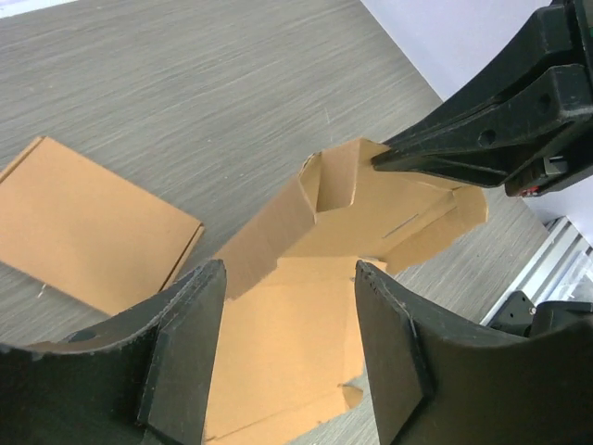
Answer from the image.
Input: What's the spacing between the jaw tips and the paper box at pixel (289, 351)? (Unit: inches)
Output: 10.8
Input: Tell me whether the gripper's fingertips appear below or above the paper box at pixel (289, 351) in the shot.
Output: above
